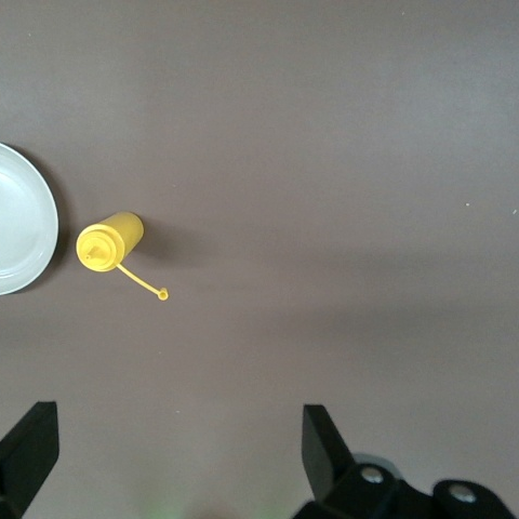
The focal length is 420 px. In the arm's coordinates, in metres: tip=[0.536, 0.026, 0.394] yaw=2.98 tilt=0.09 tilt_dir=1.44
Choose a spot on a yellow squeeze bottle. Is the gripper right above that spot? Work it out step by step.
Yellow squeeze bottle: at (106, 242)
Going straight down, the gripper lands at: (199, 246)
Offset right in the image ≈ -0.085 m
Offset up in the image ≈ 0.030 m
Image right, in the arm's axes = (cos(yaw), sin(yaw)) = (cos(2.98), sin(2.98)) = (-0.987, 0.161)
Image up, in the arm's axes = (-sin(yaw), cos(yaw)) = (-0.161, -0.987)
Move = offset right × image right + offset up × image up = -0.085 × (-0.987, 0.161) + 0.030 × (-0.161, -0.987) = (0.079, -0.043) m
Goal = tip + move = (0.536, 0.026) + (0.079, -0.043) = (0.615, -0.017) m
Distance to move = √(0.079² + (-0.043)²) = 0.090 m
Lined up (within 0.02 m)? 0.090 ≥ 0.02, so no
